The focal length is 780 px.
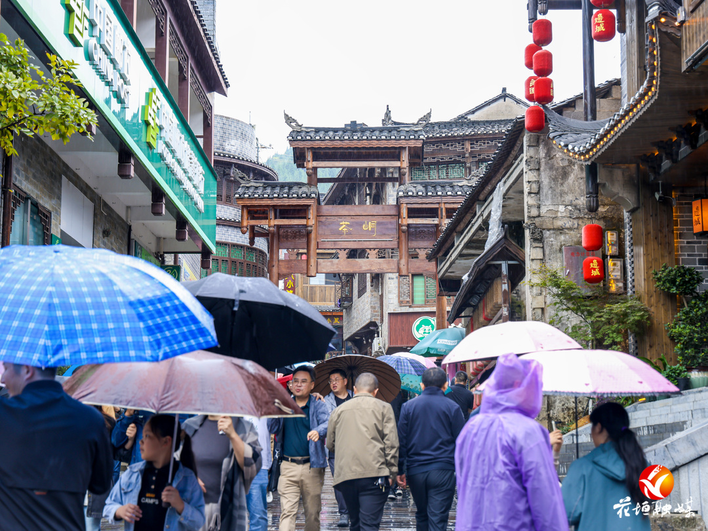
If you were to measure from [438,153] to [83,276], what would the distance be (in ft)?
108

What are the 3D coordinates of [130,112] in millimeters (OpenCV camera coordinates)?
(-3302, -2264, 11547)

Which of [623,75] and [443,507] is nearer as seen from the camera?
[443,507]

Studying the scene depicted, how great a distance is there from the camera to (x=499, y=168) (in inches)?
699

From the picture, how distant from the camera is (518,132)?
1577 centimetres

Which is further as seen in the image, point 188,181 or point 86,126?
point 188,181

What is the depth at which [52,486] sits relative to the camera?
12.7 ft

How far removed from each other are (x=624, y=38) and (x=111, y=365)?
43.3 ft

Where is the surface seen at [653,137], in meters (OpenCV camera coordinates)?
(4.69, -2.00, 12.23)

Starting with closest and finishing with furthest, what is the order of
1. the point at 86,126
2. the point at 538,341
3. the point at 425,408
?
the point at 538,341
the point at 425,408
the point at 86,126

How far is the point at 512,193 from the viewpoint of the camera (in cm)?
1702

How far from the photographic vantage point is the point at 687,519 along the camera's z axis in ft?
24.2

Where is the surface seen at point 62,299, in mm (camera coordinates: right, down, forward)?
(-1373, 162, 3678)

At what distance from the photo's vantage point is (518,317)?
18453mm

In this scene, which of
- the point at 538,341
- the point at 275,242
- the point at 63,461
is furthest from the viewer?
the point at 275,242

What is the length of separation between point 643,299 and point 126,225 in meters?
10.4

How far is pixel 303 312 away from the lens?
20.7 ft

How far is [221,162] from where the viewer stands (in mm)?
38469

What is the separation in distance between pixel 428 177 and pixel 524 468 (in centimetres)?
3237

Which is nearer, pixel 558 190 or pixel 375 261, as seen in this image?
pixel 558 190

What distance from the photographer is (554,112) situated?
1540 cm

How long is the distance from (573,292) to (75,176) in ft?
29.3

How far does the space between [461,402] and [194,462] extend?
8.07 meters
